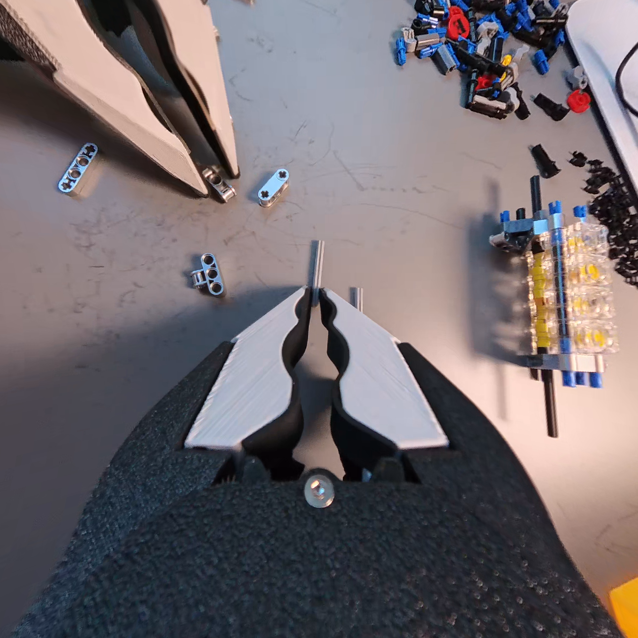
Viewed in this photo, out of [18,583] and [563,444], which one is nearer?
[18,583]

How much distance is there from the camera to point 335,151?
0.17 meters

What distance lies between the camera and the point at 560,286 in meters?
0.14

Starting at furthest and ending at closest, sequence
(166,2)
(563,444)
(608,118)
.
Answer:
1. (608,118)
2. (563,444)
3. (166,2)

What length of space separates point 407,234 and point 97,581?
0.594ft

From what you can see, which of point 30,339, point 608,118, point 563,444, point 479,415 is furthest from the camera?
point 608,118

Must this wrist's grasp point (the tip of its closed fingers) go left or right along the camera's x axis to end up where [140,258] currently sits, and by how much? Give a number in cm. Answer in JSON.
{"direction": "left", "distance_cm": 9.7}

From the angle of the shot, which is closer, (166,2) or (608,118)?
(166,2)

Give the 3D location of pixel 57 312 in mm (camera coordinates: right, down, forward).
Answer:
(-134, -3, 137)

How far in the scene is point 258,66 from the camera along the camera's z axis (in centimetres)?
16.9

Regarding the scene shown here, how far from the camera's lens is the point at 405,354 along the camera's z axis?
0.299 feet

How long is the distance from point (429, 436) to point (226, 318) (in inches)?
4.61

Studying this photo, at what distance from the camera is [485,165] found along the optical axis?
181 mm

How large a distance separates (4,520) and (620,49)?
1.585 ft

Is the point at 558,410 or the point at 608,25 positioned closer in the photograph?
the point at 558,410

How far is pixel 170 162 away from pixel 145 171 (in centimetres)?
3.6

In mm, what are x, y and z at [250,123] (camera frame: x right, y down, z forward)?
(-42, -120, 164)

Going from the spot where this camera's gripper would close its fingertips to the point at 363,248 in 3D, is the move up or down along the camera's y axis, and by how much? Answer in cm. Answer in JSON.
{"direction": "up", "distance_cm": 2.9}

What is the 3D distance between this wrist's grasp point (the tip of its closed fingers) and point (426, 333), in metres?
0.07

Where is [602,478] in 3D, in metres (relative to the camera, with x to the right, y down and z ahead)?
(0.172, 0.097, 0.162)

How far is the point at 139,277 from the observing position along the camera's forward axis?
5.69 inches

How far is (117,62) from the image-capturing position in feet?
0.34

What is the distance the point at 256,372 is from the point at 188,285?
0.09m

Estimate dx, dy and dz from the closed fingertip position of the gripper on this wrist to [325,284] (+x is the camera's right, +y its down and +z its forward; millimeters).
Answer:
(4, -6, 4)

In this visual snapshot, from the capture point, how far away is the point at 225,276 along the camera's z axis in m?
0.15

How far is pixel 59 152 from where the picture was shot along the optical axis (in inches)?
5.81

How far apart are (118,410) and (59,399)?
28 millimetres
